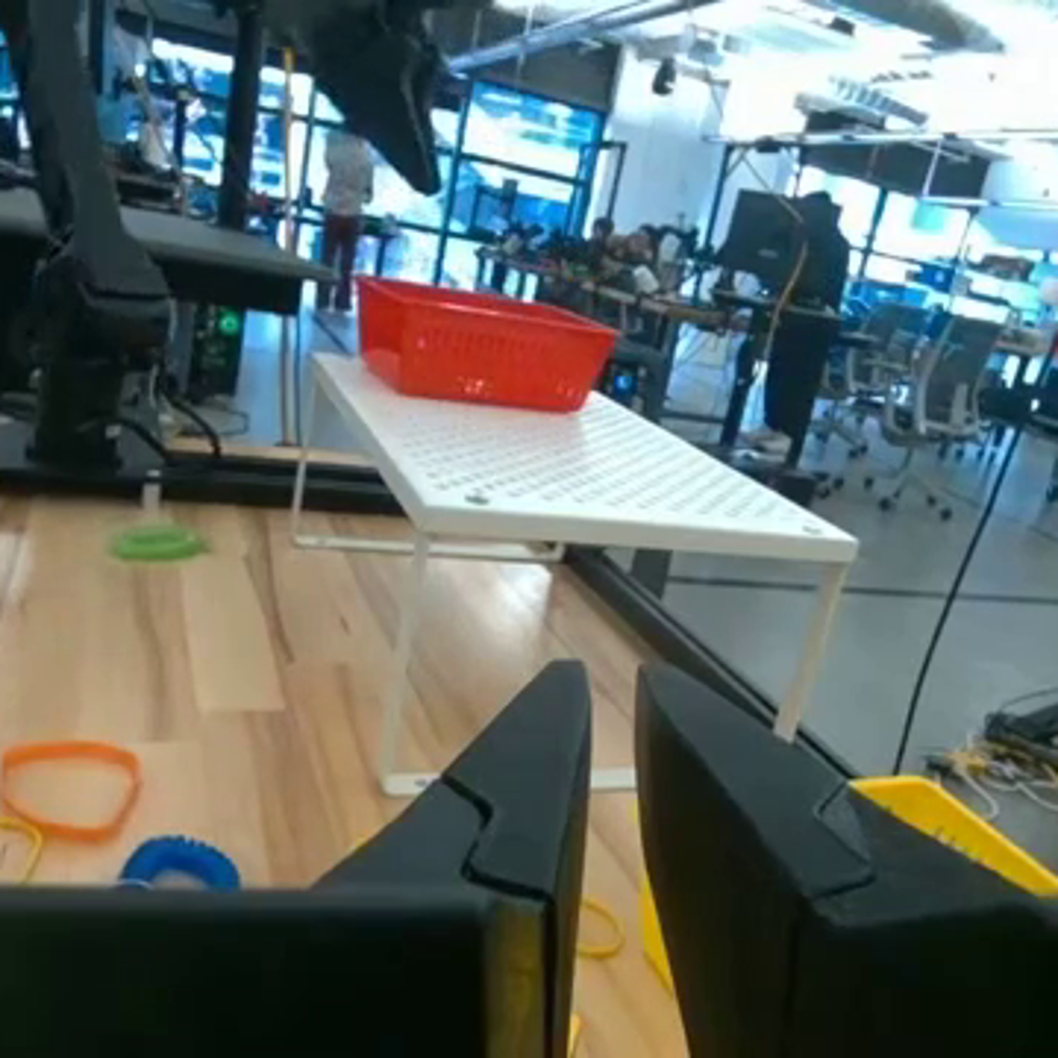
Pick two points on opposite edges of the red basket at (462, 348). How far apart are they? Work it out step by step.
Actual span ≈ 15.6 cm
Edges: (361, 332), (599, 367)
Span in the image = √((599 − 361)² + (367 − 332)²) = 241 px
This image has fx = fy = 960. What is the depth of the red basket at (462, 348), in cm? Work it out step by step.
Distance from the camera = focal length × actual span ÷ span in the image = 960 × 15.6 ÷ 241 = 62.1 cm
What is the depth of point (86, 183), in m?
0.661
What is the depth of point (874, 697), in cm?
282.1
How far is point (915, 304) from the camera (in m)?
4.250
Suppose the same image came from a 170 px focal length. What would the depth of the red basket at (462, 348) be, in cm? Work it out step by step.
Distance from the camera = focal length × actual span ÷ span in the image = 170 × 15.6 ÷ 241 = 11.0 cm
